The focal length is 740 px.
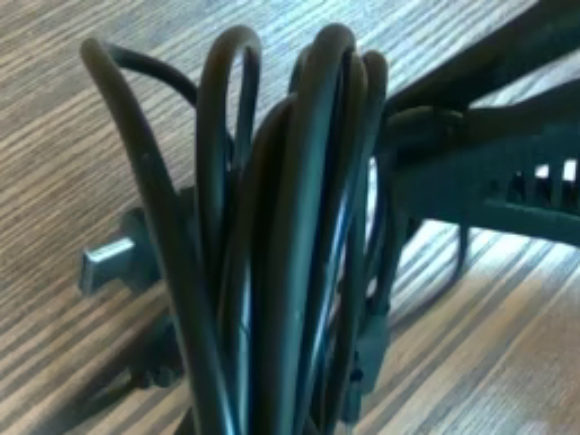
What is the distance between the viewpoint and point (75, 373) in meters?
0.222

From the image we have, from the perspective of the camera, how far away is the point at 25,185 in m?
0.212

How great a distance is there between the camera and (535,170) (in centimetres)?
14.3

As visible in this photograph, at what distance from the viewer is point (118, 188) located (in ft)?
0.746

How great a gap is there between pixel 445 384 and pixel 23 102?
196mm

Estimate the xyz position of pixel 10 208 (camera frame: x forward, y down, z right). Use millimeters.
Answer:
(210, -3, -82)

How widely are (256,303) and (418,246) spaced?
0.219m

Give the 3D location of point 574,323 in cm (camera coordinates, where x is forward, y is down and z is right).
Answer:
(34.3, 4.8, 12.9)

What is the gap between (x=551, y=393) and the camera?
1.105ft

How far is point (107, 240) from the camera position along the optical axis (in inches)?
8.92

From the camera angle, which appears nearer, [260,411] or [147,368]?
[260,411]

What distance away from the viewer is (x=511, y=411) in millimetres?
323

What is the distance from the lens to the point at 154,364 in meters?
0.232

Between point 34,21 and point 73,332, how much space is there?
94 mm

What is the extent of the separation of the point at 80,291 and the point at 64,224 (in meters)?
0.021

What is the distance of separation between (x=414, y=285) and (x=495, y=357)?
0.183 ft

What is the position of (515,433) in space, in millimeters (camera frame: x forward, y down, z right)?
(325, 93, 97)

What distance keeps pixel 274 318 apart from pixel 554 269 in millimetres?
282

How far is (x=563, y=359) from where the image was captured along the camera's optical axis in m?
0.340

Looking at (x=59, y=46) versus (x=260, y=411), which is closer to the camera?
(x=260, y=411)
